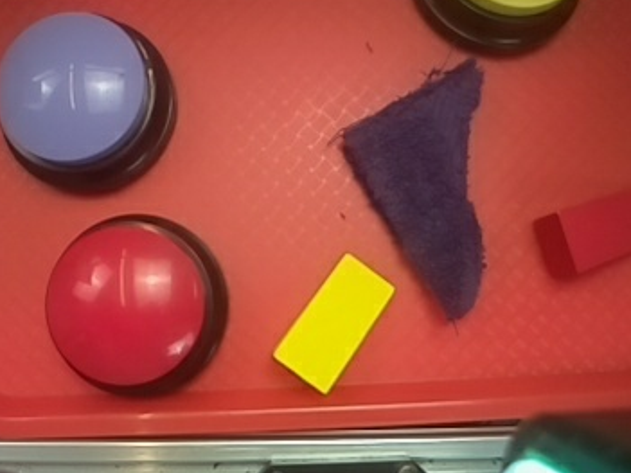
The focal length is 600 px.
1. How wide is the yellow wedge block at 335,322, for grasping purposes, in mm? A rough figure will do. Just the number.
31
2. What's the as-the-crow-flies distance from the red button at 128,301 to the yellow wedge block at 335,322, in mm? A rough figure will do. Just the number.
95
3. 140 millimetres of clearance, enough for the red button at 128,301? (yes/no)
yes
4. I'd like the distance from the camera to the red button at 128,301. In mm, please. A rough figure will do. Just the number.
257
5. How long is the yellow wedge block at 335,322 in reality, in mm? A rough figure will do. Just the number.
60
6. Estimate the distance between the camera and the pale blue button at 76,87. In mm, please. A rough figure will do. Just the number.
267
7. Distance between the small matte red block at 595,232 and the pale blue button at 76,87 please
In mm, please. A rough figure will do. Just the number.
255
